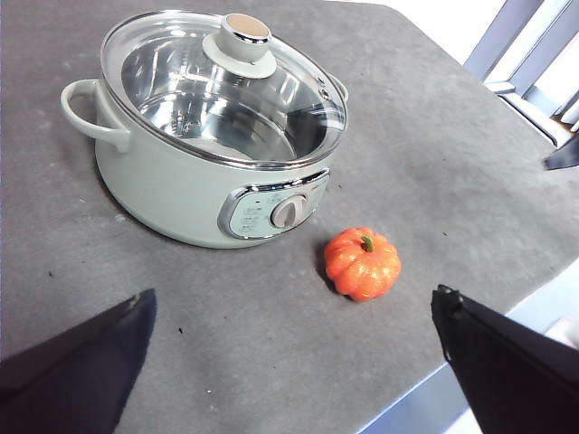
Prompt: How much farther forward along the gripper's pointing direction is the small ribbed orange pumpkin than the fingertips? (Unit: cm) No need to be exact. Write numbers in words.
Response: twenty-seven centimetres

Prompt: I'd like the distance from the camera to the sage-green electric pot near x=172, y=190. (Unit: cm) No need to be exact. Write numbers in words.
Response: thirty-six centimetres

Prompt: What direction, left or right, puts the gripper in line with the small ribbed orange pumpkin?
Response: right

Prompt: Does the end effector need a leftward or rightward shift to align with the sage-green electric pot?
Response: left

